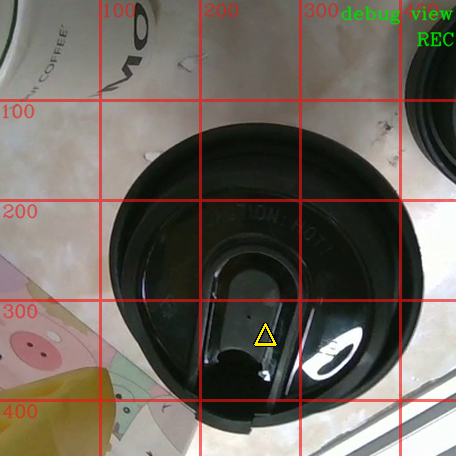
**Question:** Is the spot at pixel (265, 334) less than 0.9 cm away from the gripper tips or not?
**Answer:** No

